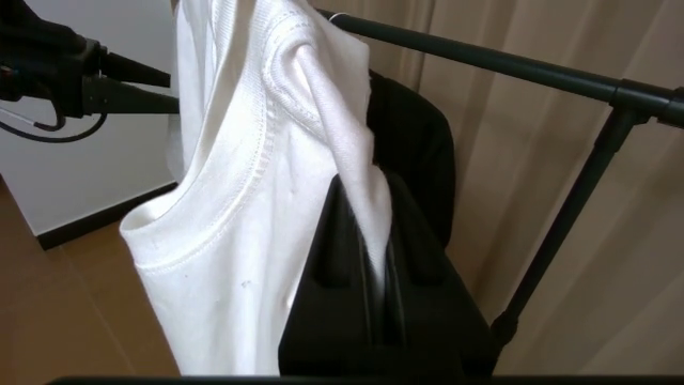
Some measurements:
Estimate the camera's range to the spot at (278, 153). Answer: 0.152 metres
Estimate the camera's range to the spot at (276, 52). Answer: 0.122 metres
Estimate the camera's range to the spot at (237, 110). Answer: 0.163 metres
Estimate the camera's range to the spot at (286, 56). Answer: 0.121 metres
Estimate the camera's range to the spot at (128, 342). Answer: 1.247 metres
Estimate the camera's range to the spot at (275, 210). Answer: 0.156 metres
